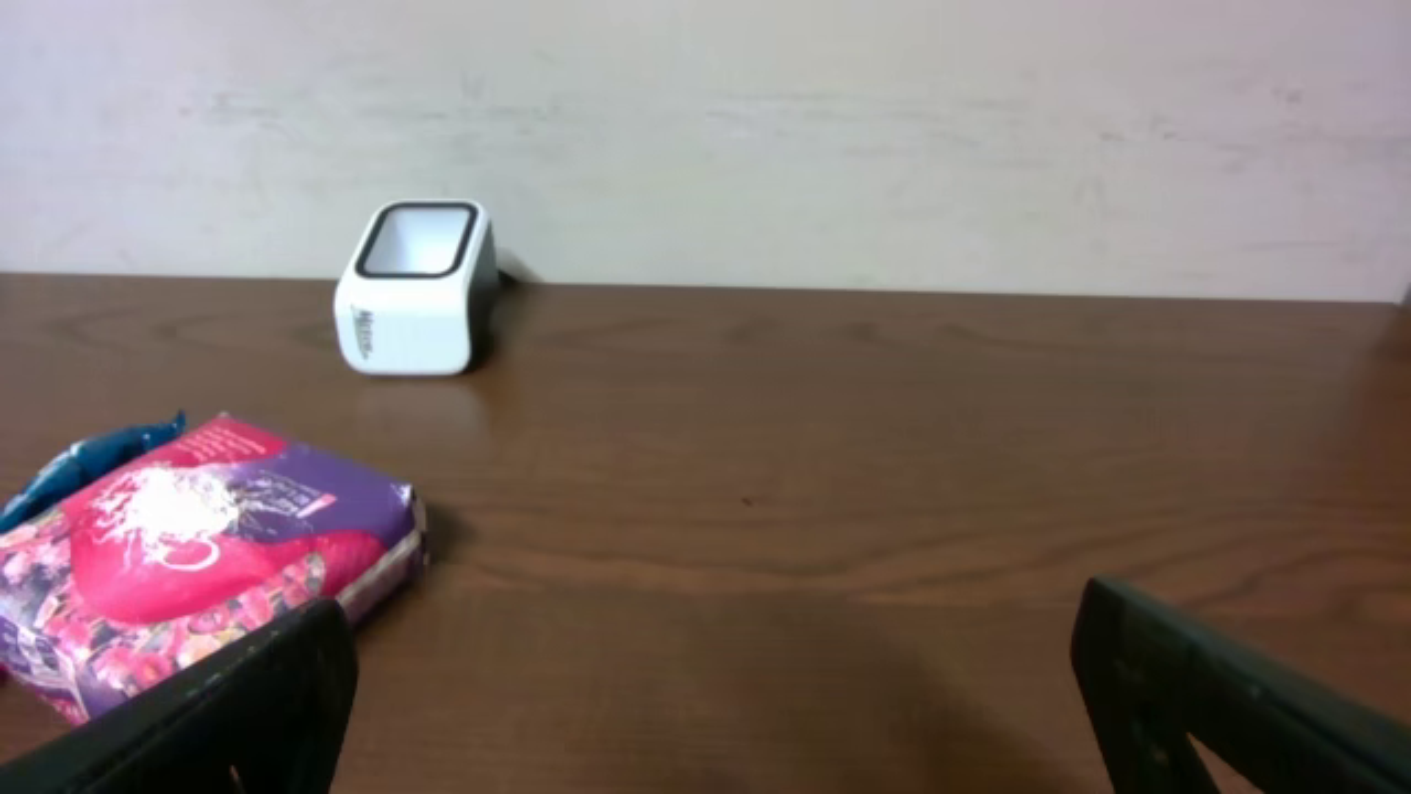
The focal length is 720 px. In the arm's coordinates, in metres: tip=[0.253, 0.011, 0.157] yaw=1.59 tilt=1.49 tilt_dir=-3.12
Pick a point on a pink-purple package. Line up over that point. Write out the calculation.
Pink-purple package: pixel (243, 526)
Going straight down, the gripper lands: below the image
Error right in the image: about -0.172 m
Error up in the image: about 0.142 m
Image right, in the arm's axes = (cos(yaw), sin(yaw)) = (cos(1.59), sin(1.59)) = (-0.019, 1.000)
Image up, in the arm's axes = (-sin(yaw), cos(yaw)) = (-1.000, -0.019)
Move = error right * image right + error up * image up = -0.172 * (-0.019, 1.000) + 0.142 * (-1.000, -0.019) = (-0.139, -0.175) m
Goal = tip + move = (0.253, 0.011) + (-0.139, -0.175) = (0.114, -0.164) m
Length of the move = sqrt((-0.139)^2 + (-0.175)^2) = 0.223 m
Already lined up (within 0.02 m)? 0.223 >= 0.02, so no
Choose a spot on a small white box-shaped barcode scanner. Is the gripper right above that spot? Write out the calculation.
Small white box-shaped barcode scanner: pixel (419, 285)
Going straight down, the gripper lands: below the image
Error right in the image: about -0.183 m
Error up in the image: about 0.372 m
Image right, in the arm's axes = (cos(yaw), sin(yaw)) = (cos(1.59), sin(1.59)) = (-0.019, 1.000)
Image up, in the arm's axes = (-sin(yaw), cos(yaw)) = (-1.000, -0.019)
Move = error right * image right + error up * image up = -0.183 * (-0.019, 1.000) + 0.372 * (-1.000, -0.019) = (-0.369, -0.190) m
Goal = tip + move = (0.253, 0.011) + (-0.369, -0.190) = (-0.116, -0.179) m
Length of the move = sqrt((-0.369)^2 + (-0.190)^2) = 0.415 m
Lined up (within 0.02 m)? 0.415 >= 0.02, so no
